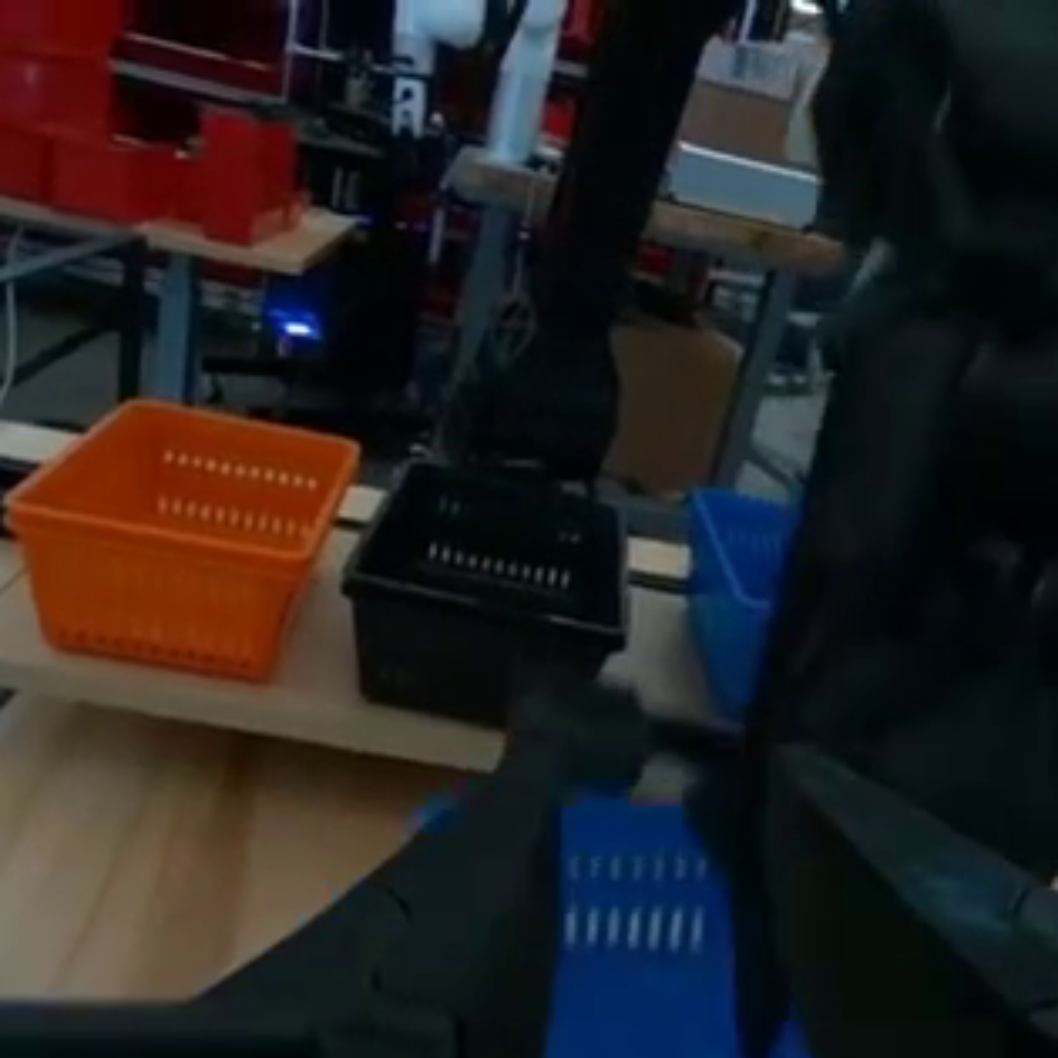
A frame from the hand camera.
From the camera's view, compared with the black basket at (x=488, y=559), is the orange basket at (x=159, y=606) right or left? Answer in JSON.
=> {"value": "left"}
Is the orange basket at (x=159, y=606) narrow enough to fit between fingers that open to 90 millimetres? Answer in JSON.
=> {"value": false}
